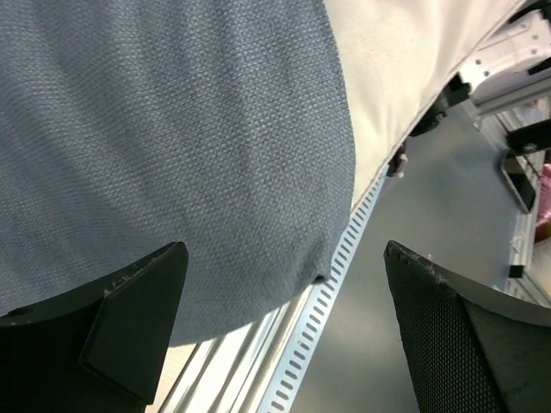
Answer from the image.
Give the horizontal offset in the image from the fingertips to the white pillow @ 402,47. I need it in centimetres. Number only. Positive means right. +6.7
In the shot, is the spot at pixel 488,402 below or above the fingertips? below
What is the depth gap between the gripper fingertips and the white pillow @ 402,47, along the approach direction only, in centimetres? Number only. 10.8
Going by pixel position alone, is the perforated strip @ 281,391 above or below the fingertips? below
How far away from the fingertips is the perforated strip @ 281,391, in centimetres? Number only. 26.9
